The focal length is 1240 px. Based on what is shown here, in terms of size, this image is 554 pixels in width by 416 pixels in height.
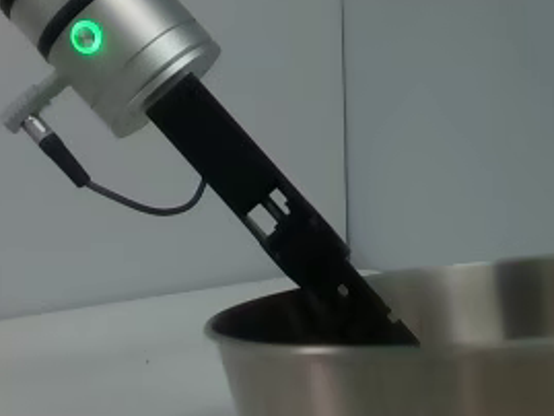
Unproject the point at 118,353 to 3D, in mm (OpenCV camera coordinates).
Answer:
(-96, 88, 773)

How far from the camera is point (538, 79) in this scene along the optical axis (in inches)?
32.57

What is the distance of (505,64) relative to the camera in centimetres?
85.4

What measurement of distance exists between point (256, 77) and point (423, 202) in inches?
6.40

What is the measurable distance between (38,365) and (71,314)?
0.480 ft

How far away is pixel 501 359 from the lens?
32.7cm

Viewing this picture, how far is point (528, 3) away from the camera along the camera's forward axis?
826 millimetres

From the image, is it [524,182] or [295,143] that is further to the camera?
[295,143]

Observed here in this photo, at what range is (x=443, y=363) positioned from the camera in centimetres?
33.2

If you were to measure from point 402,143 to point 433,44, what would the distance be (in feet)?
0.29

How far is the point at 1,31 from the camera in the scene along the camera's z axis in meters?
0.86

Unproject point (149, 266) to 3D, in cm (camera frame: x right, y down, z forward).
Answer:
(-9.4, 4.3, 93.3)

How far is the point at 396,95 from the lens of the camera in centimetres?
96.8

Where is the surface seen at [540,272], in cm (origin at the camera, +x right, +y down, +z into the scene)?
(10.6, 2.6, 49.9)

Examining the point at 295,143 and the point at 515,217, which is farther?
the point at 295,143

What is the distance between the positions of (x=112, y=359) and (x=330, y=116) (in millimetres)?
335

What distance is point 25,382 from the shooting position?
0.71 metres

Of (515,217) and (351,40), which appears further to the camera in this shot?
(351,40)

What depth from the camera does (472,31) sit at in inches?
34.58

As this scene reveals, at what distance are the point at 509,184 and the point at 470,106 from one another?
0.07 metres

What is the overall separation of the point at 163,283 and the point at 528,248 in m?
0.27
